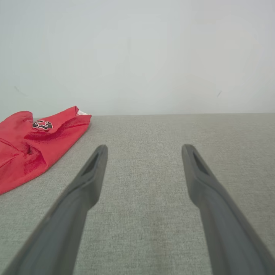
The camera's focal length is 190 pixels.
[INFO] the round badge at x=43, y=124 distance to camera: 311 mm
[INFO] the spot at pixel x=91, y=252 distance from lens: 160 mm
[INFO] the spot at pixel x=24, y=61 to the round badge at x=43, y=124 dist: 284 mm
[INFO] lens-to-spot at pixel x=100, y=68 distance: 496 mm
[INFO] the spot at pixel x=175, y=136 or the spot at pixel x=209, y=83 farther away: the spot at pixel x=209, y=83
[INFO] the spot at pixel x=24, y=61 depth value: 482 mm
[INFO] nearer the camera, the spot at pixel x=229, y=172 or the spot at pixel x=142, y=237: the spot at pixel x=142, y=237
[INFO] line length the spot at pixel x=175, y=136 to the spot at pixel x=209, y=83: 306 mm
